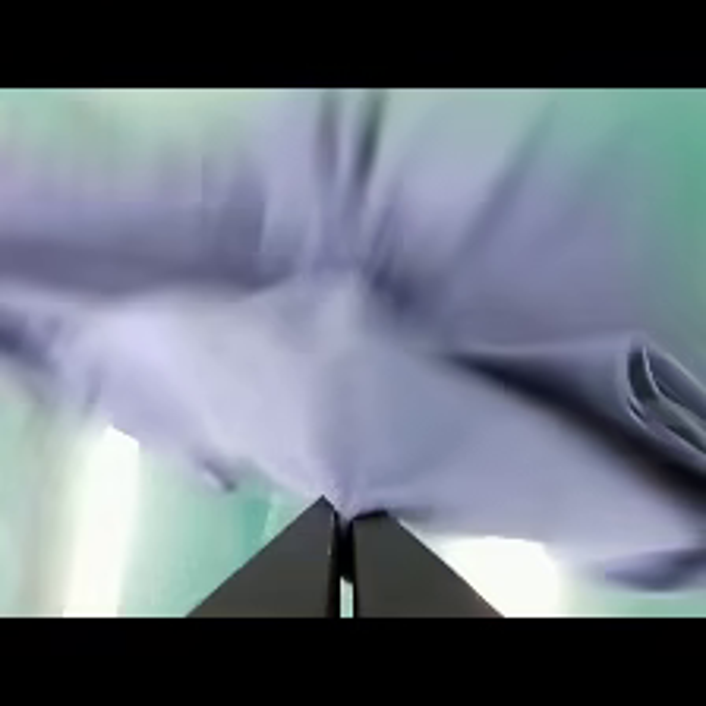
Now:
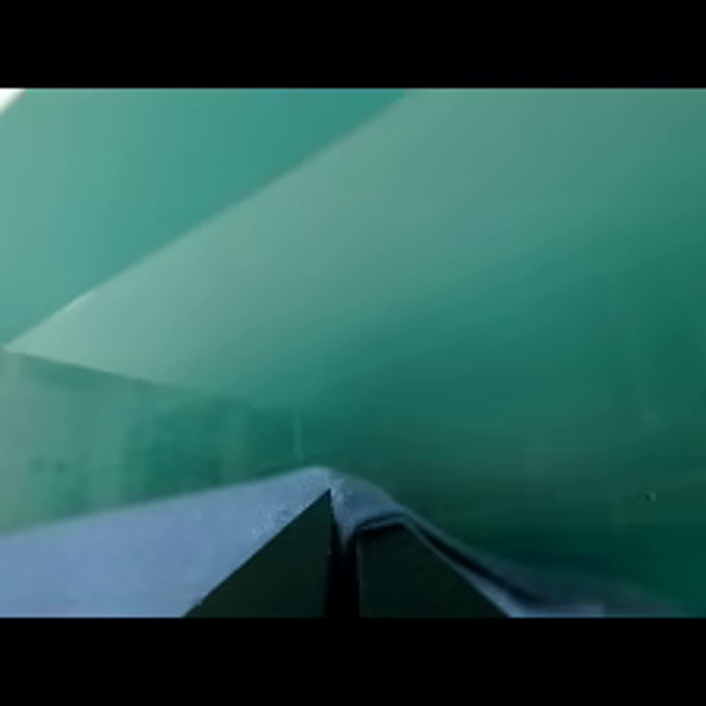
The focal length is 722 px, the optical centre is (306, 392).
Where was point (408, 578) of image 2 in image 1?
on the gripper
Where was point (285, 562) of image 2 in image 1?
on the gripper
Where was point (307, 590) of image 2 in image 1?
on the gripper
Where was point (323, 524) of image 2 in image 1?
on the gripper
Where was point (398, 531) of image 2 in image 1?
on the gripper
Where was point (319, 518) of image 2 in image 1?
on the gripper
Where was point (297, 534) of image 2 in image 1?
on the gripper
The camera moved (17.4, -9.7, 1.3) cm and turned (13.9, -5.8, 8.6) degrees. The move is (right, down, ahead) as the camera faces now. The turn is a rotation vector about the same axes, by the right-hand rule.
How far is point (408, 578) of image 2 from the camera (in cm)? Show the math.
Match in image 1: it moves with the camera, so can't triangulate
Depth: about 13.9 cm
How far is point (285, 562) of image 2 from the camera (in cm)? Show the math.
Match in image 1: it moves with the camera, so can't triangulate
Depth: about 14.8 cm
